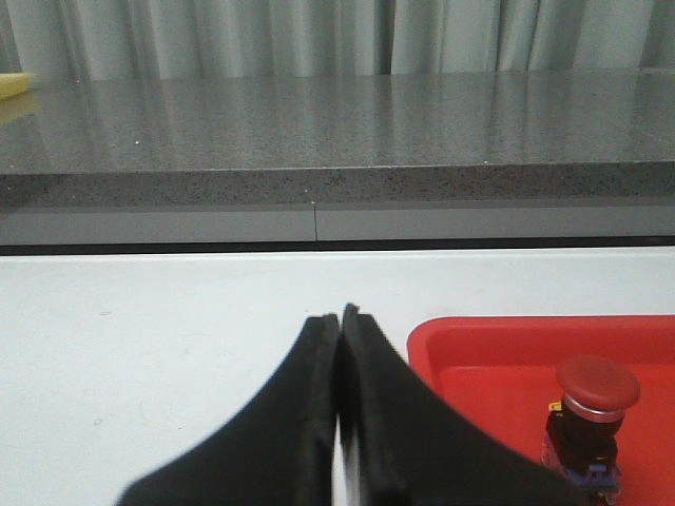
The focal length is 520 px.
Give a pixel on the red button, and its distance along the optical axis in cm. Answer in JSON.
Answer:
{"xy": [598, 405], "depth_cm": 24.4}

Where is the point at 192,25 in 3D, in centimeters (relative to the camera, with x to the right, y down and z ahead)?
(-31.2, -43.6, 111.2)

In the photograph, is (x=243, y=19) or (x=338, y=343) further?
(x=243, y=19)

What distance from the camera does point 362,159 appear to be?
54.6 centimetres

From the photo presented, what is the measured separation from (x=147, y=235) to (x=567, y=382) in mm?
462

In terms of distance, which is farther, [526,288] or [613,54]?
[613,54]

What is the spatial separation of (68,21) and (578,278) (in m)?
1.12

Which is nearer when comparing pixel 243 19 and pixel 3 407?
pixel 3 407

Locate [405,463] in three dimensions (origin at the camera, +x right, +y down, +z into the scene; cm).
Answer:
(0.8, 2.8, 6.3)

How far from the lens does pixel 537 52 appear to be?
1080 millimetres

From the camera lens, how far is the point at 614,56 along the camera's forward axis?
1.11 metres

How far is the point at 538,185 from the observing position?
20.50 inches

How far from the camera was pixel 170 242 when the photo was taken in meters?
0.58

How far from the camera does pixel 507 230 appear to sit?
0.56 m

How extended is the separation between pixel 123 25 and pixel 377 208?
2.834 feet

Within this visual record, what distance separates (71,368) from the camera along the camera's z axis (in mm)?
401

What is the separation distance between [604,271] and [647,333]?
0.472ft

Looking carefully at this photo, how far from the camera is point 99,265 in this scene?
1.817ft
